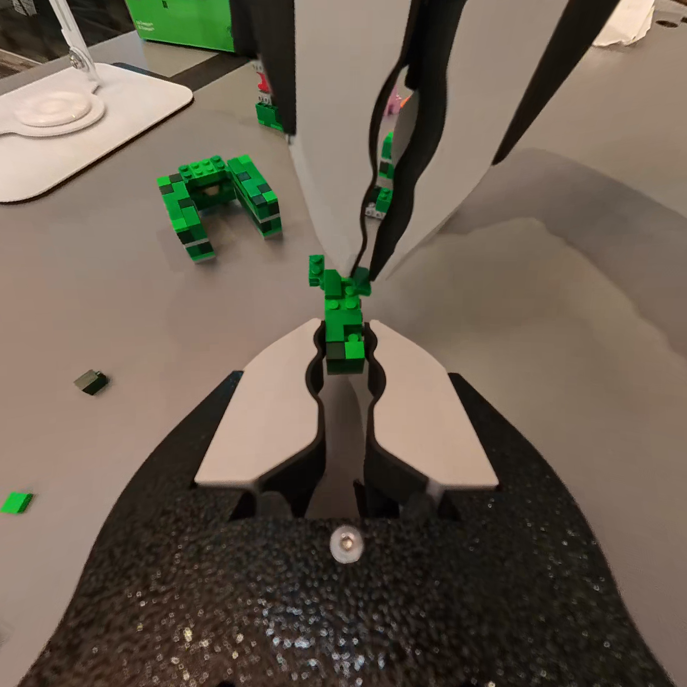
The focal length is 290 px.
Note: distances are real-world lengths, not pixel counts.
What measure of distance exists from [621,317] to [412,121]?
0.197 meters

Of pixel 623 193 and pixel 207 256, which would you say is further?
pixel 623 193

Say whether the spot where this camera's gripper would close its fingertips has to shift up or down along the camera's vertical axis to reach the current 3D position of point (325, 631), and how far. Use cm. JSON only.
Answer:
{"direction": "down", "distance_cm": 4.9}

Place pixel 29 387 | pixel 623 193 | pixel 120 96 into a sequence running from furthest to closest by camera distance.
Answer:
pixel 120 96, pixel 623 193, pixel 29 387

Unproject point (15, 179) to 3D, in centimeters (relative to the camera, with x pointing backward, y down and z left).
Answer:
(-23.7, -13.4, 27.0)

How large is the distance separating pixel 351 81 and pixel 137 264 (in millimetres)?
198

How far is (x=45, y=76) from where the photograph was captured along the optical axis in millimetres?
331

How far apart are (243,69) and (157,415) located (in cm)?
43.8

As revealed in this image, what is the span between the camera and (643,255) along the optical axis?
22.9cm

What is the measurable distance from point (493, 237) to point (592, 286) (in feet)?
0.257

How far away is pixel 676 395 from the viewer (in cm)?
17.2

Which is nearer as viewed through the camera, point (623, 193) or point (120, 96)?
point (623, 193)

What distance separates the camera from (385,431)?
0.075 m

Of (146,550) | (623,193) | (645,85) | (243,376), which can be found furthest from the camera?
(645,85)

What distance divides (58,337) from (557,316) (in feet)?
1.049

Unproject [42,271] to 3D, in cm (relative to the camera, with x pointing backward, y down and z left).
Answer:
(-19.7, -4.9, 20.6)

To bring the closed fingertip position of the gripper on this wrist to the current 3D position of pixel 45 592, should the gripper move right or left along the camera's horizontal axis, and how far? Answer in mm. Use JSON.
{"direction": "left", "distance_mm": 123}

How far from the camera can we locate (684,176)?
285 mm

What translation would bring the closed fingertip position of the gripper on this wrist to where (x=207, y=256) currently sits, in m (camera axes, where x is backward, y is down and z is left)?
(-0.062, -0.053, 0.098)

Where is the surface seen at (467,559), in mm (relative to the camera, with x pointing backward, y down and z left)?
(-48, 36, -21)

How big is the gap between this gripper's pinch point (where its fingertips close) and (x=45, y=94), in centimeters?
40.8

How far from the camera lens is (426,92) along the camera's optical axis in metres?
0.085

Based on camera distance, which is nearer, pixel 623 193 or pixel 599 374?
pixel 599 374

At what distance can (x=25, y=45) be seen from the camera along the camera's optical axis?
1893 millimetres

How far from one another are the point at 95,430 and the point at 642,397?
1.005 ft

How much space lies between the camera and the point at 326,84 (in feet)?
0.239

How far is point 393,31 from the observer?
0.068 metres
